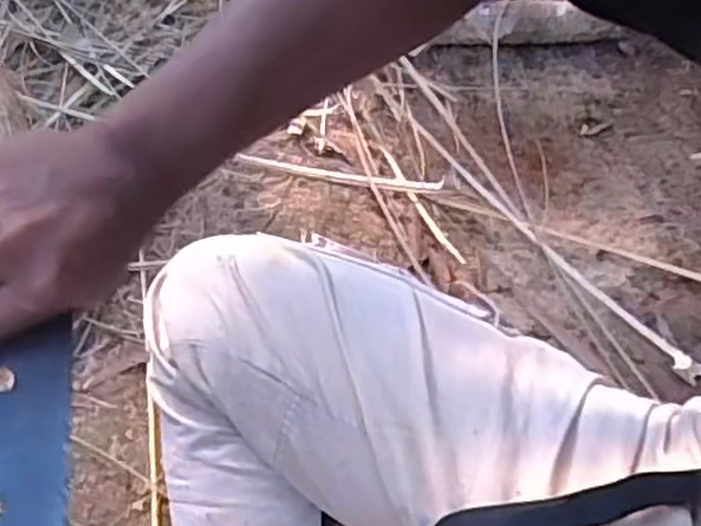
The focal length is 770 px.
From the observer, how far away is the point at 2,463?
311 mm

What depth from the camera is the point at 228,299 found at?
0.586 meters

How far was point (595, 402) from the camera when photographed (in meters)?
0.519

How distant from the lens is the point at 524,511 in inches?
18.28

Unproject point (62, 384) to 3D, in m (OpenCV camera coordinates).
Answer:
(-0.124, 0.053, 0.326)

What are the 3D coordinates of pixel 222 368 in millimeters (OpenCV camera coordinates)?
(-93, 75, 562)

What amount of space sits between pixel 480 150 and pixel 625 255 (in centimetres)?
20.1

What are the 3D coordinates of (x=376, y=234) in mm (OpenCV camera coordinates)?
(25, -33, 879)

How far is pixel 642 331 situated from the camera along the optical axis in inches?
33.78

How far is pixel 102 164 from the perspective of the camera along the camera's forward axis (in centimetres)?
35.1

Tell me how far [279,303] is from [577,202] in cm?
49.9

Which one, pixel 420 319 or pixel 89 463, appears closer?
pixel 420 319

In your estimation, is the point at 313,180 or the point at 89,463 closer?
the point at 89,463

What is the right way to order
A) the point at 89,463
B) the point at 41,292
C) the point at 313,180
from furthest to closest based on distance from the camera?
the point at 313,180 > the point at 89,463 > the point at 41,292

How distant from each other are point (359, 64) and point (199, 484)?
1.103ft

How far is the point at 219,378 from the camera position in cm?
56.3

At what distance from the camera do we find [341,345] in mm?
547

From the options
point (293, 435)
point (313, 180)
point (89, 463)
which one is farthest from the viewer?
point (313, 180)

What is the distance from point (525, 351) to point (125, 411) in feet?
1.220

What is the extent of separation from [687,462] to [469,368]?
0.421 feet

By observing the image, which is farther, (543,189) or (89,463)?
(543,189)

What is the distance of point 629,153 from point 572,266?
21.1cm

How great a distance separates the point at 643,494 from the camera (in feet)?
1.443
